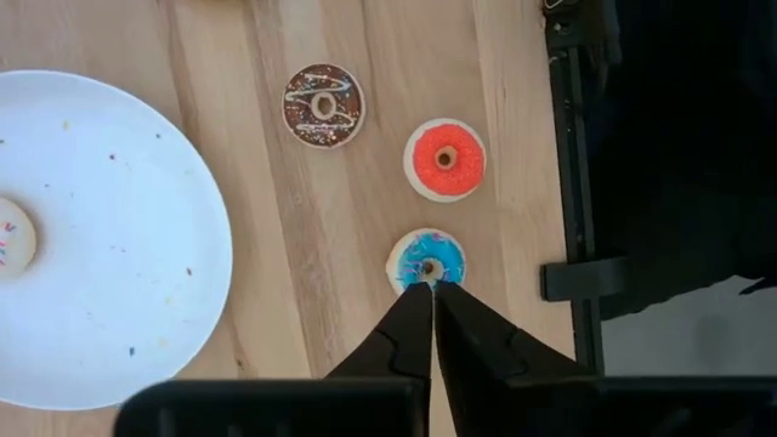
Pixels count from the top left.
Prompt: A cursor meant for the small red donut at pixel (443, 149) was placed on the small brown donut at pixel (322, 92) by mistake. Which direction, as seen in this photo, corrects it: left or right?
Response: right

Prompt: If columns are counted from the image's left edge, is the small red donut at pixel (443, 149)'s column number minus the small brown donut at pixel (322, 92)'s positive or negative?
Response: positive

